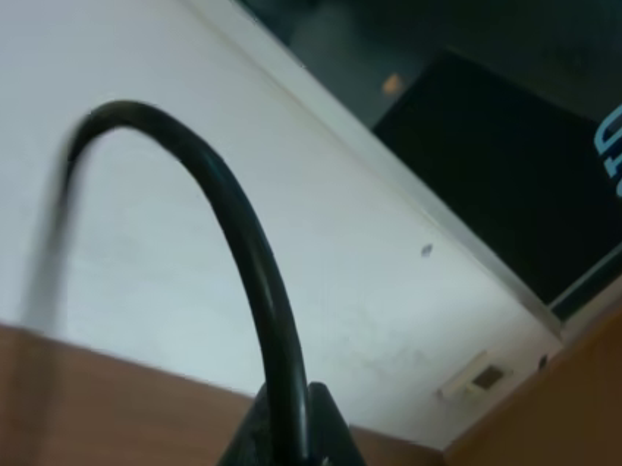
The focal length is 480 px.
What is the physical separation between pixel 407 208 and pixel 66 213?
1.258 feet

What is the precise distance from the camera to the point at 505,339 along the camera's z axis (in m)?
0.895

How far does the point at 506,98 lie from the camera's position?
0.611 m

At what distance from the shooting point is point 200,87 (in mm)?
418

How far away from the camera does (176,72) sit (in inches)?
15.92

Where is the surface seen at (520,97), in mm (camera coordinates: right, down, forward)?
(270, -175, 618)

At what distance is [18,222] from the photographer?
423 millimetres

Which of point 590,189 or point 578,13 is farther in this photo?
point 590,189

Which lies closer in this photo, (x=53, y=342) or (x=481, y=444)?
(x=53, y=342)

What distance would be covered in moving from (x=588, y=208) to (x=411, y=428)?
21.17 inches

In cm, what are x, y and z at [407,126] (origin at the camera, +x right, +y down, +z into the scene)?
(11.6, -12.8, 57.7)

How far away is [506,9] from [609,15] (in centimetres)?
16.0

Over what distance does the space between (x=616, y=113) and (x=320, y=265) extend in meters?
0.497

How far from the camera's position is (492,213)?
0.728 metres

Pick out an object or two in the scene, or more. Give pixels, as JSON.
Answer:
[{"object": "cable", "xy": [260, 268]}]

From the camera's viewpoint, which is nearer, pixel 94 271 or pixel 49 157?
pixel 49 157

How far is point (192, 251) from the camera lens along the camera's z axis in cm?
51.4

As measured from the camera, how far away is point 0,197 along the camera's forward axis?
405mm
